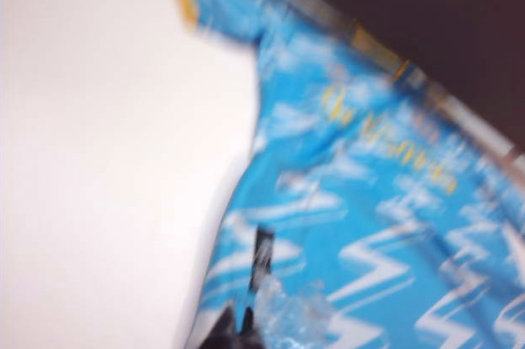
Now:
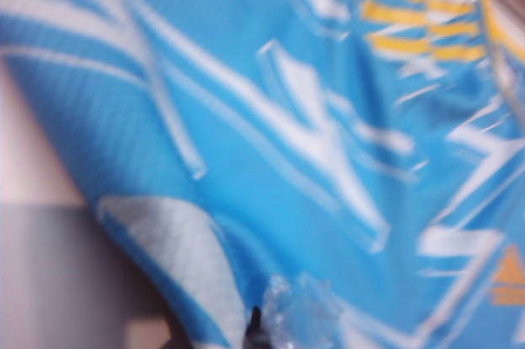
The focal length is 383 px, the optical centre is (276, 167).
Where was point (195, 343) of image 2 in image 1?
on the gripper
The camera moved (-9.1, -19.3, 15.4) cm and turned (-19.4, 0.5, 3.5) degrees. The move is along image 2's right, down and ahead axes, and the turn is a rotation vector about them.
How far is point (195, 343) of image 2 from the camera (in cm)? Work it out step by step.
In image 1: it moves with the camera, so can't triangulate
Estimated depth ≈ 8.2 cm
